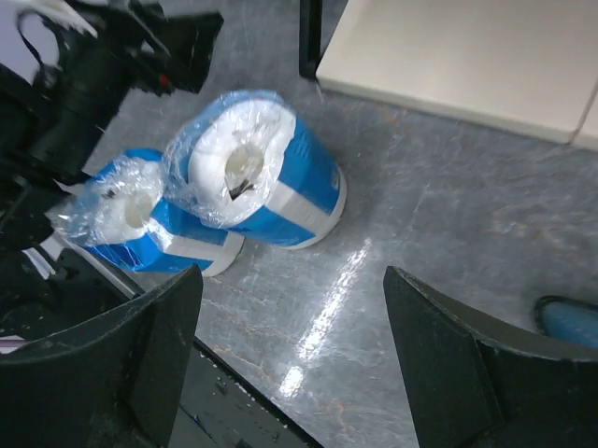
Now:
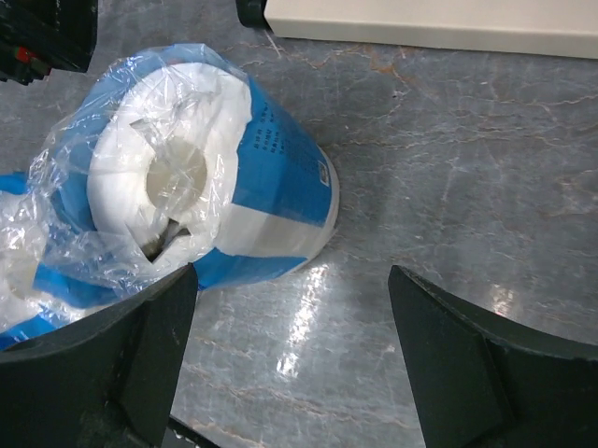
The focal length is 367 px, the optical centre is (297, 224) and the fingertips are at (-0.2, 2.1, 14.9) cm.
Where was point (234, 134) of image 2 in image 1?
[283, 144]
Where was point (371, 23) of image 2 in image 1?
[384, 90]
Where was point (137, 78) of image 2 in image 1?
[234, 104]
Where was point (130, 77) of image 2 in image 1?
[231, 104]
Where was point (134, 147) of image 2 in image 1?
[222, 142]
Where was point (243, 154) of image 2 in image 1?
[286, 155]
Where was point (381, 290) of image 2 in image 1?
[363, 268]
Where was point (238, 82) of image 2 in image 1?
[290, 116]
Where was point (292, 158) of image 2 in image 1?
[314, 163]
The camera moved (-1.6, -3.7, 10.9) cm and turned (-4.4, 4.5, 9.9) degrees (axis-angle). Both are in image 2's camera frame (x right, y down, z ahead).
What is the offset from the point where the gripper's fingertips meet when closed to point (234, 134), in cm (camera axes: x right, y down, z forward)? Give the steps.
Same point in image 1: (283, 144)
Lens distortion: small, but there's too little parallax to triangulate reliably
Depth by eye ~ 13.7 cm
Right of the camera = (x - centre x) * depth / focal length = (234 - 297) * 13.7 / 367 = -2.4 cm
Down from the camera = (y - centre y) * depth / focal length = (134 - 224) * 13.7 / 367 = -3.4 cm
From the fingertips = (right, down, depth) - fingertips = (-2.4, -3.4, 13.7) - (-0.2, 2.1, 14.9) = (-2.2, -5.5, -1.2) cm
Would the fingertips close on that exact spot? no
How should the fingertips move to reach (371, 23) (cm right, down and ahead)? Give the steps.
Same point in image 1: (384, 90)
Lens distortion: small
Corrected for the turn = (384, 90) rotated by (4.4, -4.5, -9.9) degrees = (329, 48)
Disparity in x = 329 - 371 = -42 px
Pixels from centre = 329 - 297 = 32 px
Depth = (focal length * move right - pixels from centre * move ahead) / disparity = (367 * (-1.6) - 32 * 10.9) / (-42) = (-587.2 - 348.8) / (-42) = -936 / (-42) = 22.3 cm
Right of the camera ~ 4.6 cm
Down from the camera ~ -12.4 cm
From the fingertips = (right, down, depth) - fingertips = (4.6, -12.4, 22.3) - (-0.2, 2.1, 14.9) = (4.8, -14.5, 7.4) cm
Would the fingertips close on that exact spot? no
